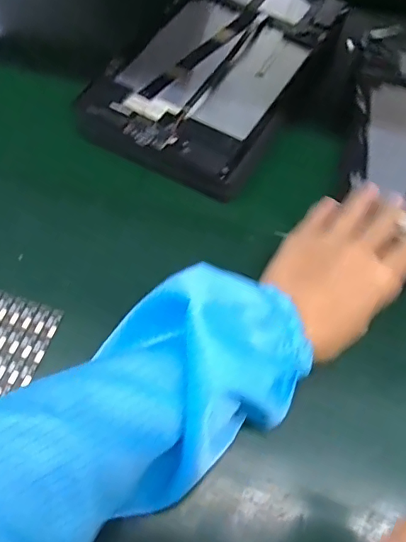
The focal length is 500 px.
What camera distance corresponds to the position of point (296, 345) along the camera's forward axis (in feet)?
0.977

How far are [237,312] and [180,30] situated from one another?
1.073 ft

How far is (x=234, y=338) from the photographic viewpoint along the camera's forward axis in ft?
0.873

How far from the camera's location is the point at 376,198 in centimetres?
37.5

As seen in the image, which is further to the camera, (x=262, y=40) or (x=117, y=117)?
(x=262, y=40)

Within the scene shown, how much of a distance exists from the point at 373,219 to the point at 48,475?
0.267 meters

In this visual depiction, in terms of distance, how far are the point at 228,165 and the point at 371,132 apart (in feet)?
0.399

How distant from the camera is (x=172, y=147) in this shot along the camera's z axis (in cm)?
41.4

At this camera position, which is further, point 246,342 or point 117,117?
point 117,117

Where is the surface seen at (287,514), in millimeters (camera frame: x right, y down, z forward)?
(54, 158, 311)

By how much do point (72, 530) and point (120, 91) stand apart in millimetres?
353

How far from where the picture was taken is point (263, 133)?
0.436 m

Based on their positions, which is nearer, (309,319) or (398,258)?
(309,319)

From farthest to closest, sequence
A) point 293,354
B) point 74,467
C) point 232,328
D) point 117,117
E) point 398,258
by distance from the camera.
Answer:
point 117,117, point 398,258, point 293,354, point 232,328, point 74,467

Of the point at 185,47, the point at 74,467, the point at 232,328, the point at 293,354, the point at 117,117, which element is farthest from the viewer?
the point at 185,47

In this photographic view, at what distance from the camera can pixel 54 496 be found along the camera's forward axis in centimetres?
21.8

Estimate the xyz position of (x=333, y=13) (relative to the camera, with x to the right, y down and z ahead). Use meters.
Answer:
(0.120, -0.235, 0.493)

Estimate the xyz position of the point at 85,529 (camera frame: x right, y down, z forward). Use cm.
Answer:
(-5.8, 12.7, 23.5)

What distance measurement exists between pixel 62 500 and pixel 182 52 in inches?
15.59

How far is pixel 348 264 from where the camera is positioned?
30.6 centimetres

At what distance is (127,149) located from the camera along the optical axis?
42.1 cm

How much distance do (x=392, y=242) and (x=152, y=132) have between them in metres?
0.208

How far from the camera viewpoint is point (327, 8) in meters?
0.498
